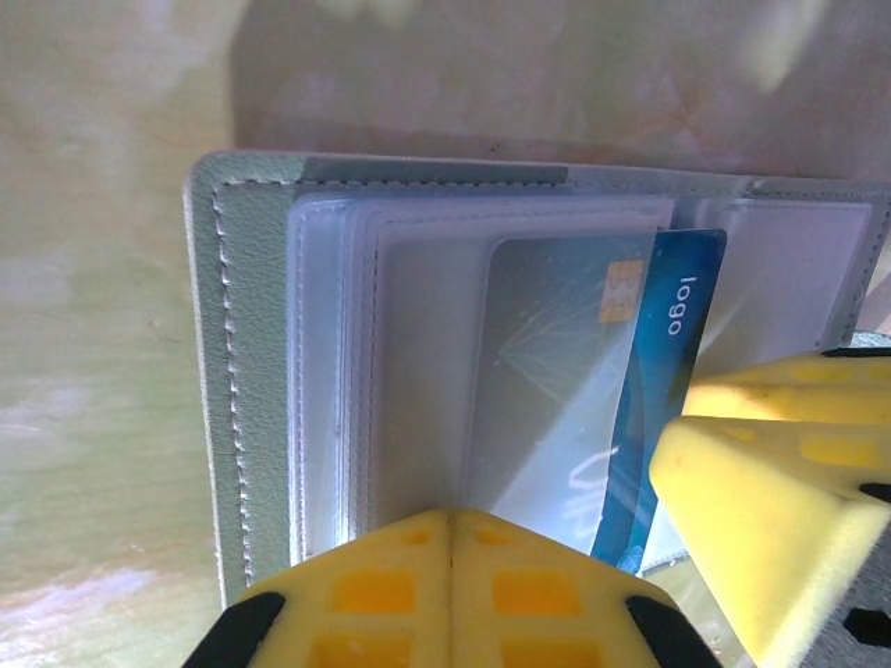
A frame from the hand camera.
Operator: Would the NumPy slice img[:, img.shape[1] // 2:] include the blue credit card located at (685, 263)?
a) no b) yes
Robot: b)
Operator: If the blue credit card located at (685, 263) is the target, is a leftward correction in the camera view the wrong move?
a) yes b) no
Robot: a)
